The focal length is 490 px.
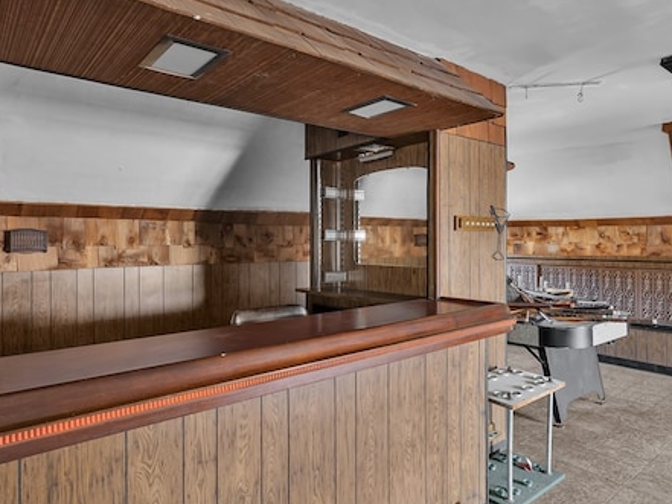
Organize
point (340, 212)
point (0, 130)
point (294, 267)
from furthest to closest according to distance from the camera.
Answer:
point (294, 267), point (340, 212), point (0, 130)

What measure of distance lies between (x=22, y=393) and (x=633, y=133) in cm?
450

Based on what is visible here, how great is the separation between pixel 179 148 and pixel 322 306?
4.40 ft

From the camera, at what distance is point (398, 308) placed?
2178mm

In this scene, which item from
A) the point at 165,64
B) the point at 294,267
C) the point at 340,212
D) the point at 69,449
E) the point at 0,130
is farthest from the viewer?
the point at 294,267

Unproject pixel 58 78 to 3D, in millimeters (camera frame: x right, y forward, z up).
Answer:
(-1217, 2170, 765)

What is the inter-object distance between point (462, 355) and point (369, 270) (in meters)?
1.13

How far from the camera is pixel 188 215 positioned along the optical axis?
345 cm

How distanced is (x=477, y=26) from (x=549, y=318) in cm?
201

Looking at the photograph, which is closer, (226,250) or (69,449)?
(69,449)

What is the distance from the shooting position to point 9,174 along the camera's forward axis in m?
2.58

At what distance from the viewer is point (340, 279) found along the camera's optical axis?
332 centimetres

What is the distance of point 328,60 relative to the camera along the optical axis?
1484 mm

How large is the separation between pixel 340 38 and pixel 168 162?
1632mm

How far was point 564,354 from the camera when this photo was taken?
12.0 ft

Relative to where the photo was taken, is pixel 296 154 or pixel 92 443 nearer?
pixel 92 443

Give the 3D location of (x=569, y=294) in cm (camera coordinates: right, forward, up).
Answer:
(197, 408, -36)

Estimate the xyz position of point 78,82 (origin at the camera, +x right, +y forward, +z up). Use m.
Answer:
(-1.17, 2.25, 0.77)

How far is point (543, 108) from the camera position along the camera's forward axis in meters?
3.45

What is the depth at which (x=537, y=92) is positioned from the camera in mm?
3105

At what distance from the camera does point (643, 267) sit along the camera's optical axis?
15.6 ft

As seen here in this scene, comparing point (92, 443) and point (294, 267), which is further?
point (294, 267)

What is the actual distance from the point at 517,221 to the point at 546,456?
3481 mm
